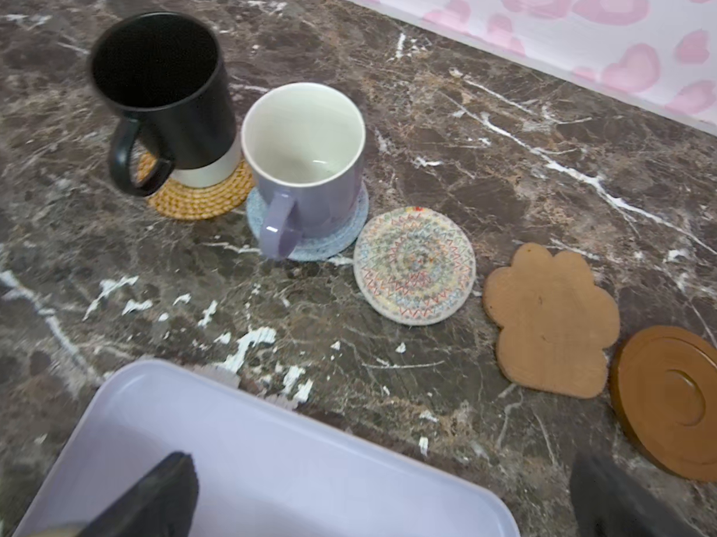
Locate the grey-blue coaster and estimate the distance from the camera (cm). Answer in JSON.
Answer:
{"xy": [350, 229], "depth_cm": 34.8}

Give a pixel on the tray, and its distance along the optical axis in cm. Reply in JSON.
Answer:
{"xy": [250, 431], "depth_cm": 29.1}

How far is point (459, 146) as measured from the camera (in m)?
0.393

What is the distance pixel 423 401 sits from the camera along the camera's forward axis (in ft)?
1.003

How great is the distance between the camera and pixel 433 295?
1.078 feet

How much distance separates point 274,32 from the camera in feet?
1.443

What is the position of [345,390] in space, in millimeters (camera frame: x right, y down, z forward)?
(-8, 86, 307)

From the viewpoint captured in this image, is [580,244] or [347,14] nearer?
[580,244]

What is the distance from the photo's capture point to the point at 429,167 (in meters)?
0.383

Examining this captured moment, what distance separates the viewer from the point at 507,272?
338mm

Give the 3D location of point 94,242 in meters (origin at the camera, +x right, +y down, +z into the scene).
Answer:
(-0.220, -0.022, 0.343)

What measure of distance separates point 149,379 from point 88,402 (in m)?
0.044

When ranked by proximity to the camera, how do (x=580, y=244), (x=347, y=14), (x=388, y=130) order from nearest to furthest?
(x=580, y=244)
(x=388, y=130)
(x=347, y=14)

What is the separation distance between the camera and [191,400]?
0.297 m

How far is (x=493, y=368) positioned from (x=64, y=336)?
333 mm

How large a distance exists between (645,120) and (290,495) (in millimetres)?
497

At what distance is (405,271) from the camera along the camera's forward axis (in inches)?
13.21

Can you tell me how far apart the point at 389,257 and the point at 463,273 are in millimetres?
65

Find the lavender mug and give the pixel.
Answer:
[310, 184]

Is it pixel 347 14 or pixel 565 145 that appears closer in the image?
pixel 565 145
